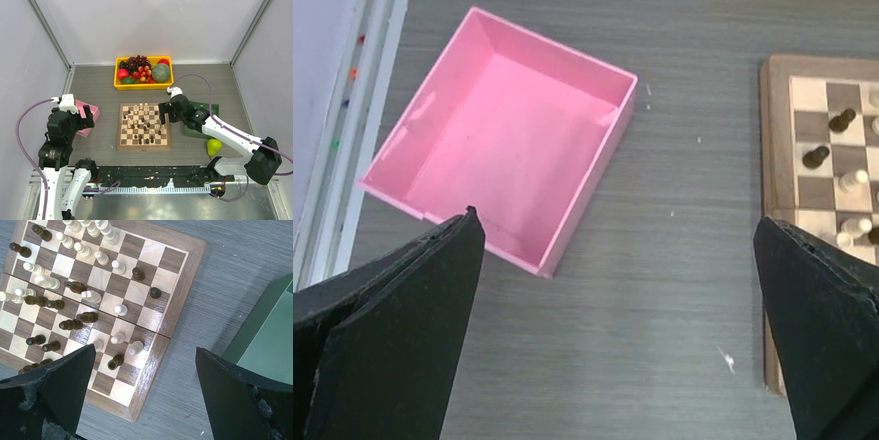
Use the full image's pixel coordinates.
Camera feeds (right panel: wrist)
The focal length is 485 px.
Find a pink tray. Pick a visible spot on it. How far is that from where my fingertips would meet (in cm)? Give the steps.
Where the fingertips would meet: pixel (622, 227), depth ≈ 14.9 cm
Pink tray: pixel (595, 171), depth ≈ 37.2 cm
Forward = object depth − fingertip depth = 37.2 − 14.9 = 22.3 cm
Right of the fingertips ≈ -2.5 cm
Down from the fingertips ≈ -1.5 cm
Distance = √(forward² + right² + down²) = √(22.3² + (-2.5)² + (-1.5)²) = 22.5 cm
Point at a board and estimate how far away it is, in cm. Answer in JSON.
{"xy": [810, 193], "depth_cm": 39.8}
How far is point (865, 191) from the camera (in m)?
0.399
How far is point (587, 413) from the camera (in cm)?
37.0
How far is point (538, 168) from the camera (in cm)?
42.3
